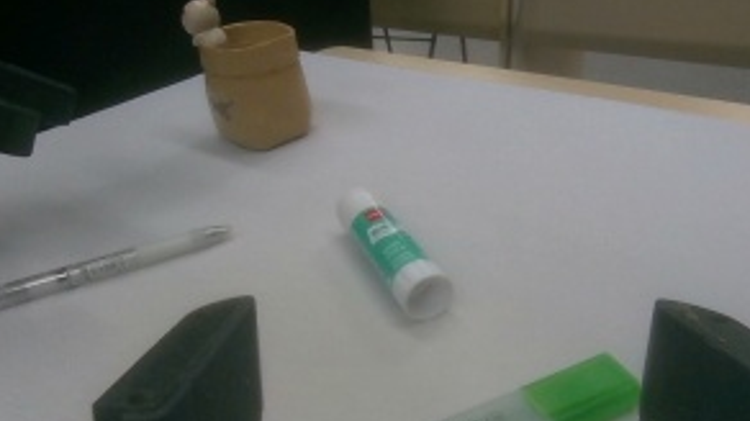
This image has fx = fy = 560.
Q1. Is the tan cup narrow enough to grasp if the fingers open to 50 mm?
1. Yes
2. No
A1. 2

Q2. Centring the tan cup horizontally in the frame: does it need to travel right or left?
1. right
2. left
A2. 1

